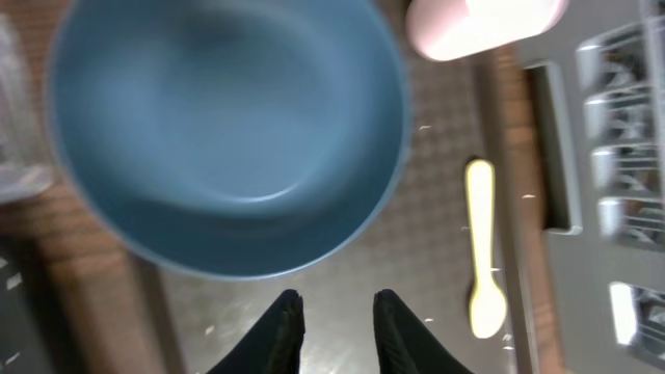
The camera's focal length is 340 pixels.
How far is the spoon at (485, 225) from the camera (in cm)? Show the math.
Actual size ≈ 15.9 cm
Opposite edges: (483, 160), (489, 336)
Size in the image = √((489 - 483)² + (336 - 160)²) = 176 px
Distance = focal length × actual size / size in the image = 340 × 15.9 / 176 = 30.7 cm
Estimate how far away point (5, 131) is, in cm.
16.8
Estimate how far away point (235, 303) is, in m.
0.246
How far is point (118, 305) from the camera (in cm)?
22.7
